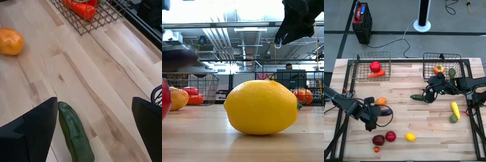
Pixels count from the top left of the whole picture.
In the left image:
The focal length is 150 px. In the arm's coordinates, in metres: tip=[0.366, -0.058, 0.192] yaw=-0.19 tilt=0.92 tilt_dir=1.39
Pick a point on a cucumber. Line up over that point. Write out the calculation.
Cucumber: pixel (75, 131)
Going straight down, the gripper lands at: (91, 145)
Error right in the image ≈ -0.029 m
Error up in the image ≈ 0.016 m
Image right, in the arm's axes = (cos(yaw), sin(yaw)) = (cos(-0.19), sin(-0.19)) = (0.982, -0.189)
Image up, in the arm's axes = (-sin(yaw), cos(yaw)) = (0.189, 0.982)
Move = error right · image right + error up · image up = -0.029 · (0.982, -0.189) + 0.016 · (0.189, 0.982) = (-0.025, 0.021) m
Target = tip + move = (0.366, -0.058) + (-0.025, 0.021) = (0.341, -0.037) m
Length of the move = √((-0.025)² + 0.021²) = 0.033 m
Lined up already (within 0.02 m)? 0.033 ≥ 0.02, so no
